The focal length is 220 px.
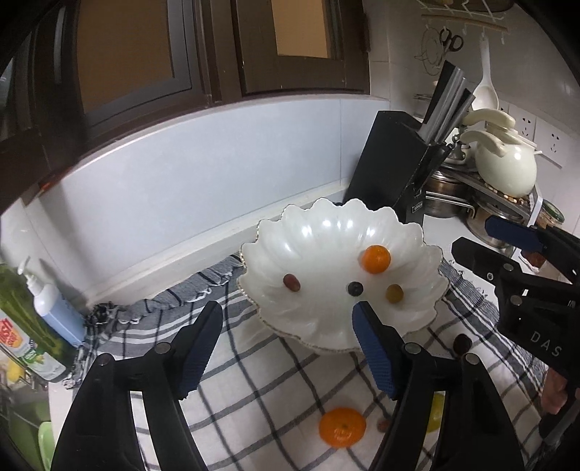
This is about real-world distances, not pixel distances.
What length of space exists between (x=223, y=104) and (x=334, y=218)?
0.915 ft

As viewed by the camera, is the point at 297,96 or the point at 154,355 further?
the point at 297,96

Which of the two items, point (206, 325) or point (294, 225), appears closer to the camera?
point (206, 325)

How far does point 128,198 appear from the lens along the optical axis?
0.845 ft

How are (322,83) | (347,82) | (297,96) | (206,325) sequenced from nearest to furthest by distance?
(206,325) → (297,96) → (322,83) → (347,82)

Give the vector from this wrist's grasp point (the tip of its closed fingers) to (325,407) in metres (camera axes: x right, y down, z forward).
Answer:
(0.041, 0.140, 0.063)

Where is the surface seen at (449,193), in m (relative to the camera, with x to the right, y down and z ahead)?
(0.361, -0.118, 0.392)

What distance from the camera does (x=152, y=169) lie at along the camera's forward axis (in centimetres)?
25.9

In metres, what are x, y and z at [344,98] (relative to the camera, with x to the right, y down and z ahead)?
(0.115, -0.301, 0.372)

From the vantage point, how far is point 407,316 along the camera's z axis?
240 mm

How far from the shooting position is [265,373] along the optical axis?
0.232 meters

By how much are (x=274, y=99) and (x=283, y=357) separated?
403 millimetres

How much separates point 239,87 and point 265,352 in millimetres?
420

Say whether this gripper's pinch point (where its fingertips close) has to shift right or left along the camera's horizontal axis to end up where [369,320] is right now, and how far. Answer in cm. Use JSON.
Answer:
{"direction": "right", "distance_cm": 3.8}

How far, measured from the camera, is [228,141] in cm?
30.4

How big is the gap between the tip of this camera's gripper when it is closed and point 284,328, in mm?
102

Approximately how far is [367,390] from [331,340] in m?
0.076

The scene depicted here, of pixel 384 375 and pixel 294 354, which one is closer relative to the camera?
pixel 384 375

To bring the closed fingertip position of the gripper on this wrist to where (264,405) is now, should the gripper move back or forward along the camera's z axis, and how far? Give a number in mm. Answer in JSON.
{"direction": "forward", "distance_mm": 70}

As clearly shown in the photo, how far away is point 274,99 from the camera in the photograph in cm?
32.6

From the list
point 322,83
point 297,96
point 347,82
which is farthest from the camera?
point 347,82

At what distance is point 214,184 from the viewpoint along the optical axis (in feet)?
1.082

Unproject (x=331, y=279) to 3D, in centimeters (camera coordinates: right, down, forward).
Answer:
(6.7, 5.0, 33.0)

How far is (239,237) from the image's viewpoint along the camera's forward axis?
1.274 feet

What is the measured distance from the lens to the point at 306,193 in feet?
1.461

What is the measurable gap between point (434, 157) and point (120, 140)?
0.465m

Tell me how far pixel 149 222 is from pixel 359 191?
0.381 metres
